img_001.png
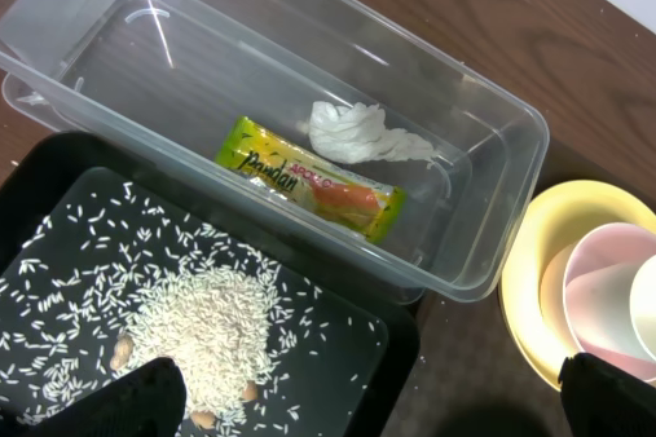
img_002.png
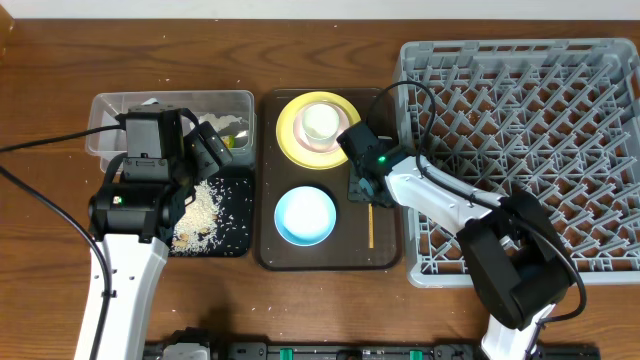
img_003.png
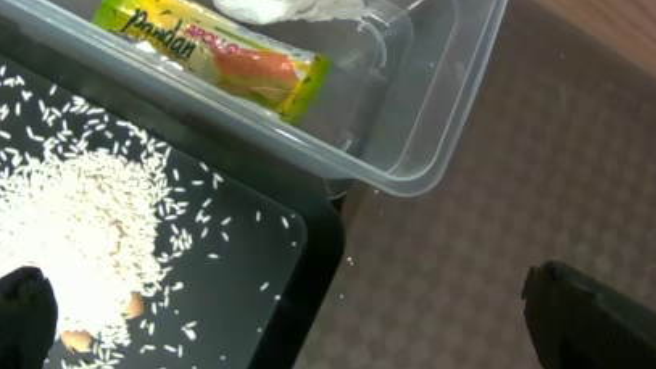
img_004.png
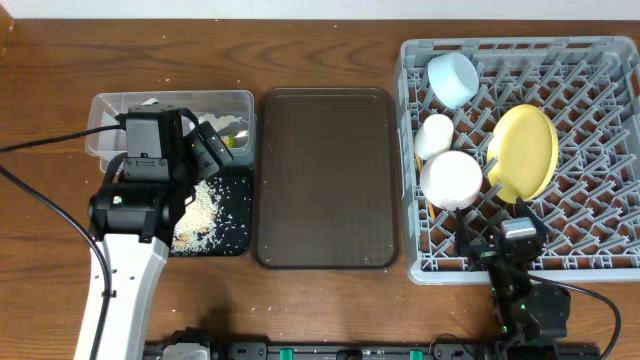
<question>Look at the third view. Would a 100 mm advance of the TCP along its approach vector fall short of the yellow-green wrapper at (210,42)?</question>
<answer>yes</answer>
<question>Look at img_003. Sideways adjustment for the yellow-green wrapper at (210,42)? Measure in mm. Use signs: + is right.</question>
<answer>-45</answer>
